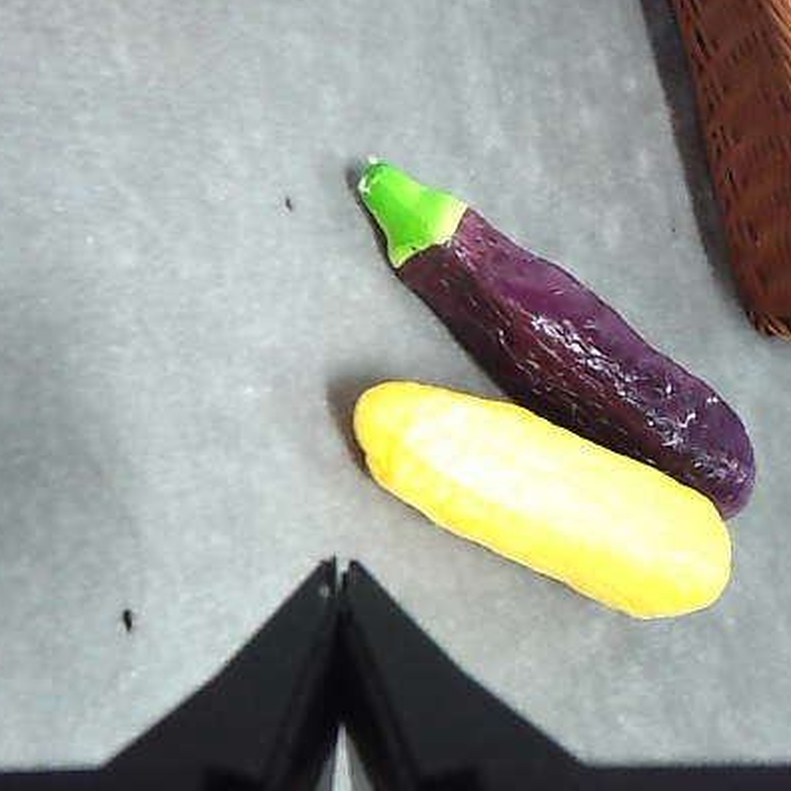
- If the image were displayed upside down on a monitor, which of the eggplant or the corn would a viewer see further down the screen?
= the eggplant
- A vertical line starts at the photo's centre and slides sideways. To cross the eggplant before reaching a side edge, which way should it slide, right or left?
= right
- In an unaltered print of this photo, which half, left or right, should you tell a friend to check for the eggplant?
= right
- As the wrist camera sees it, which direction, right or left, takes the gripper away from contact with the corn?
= left
